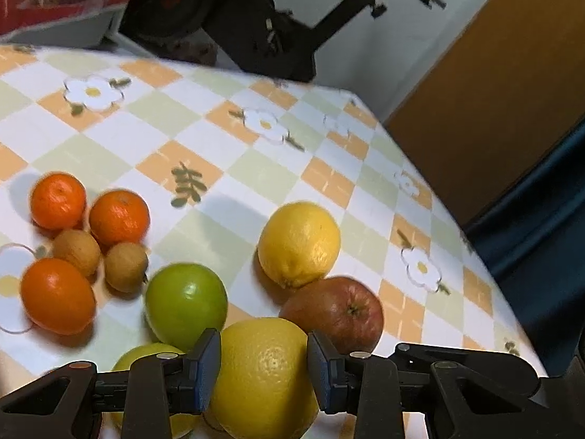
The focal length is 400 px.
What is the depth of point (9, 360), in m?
0.17
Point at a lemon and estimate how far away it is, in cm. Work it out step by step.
Location: (300, 237)
Opposite edges: (276, 282), (322, 207)
Size in the image = √((322 − 276)² + (282 − 207)²) = 88 px
True size ≈ 6.0 cm
Depth = focal length × true size / size in the image = 400 × 6.0 / 88 = 27.3 cm
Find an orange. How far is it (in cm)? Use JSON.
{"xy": [57, 297], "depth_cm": 17.4}
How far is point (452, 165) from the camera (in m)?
0.81
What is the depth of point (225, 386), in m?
0.15
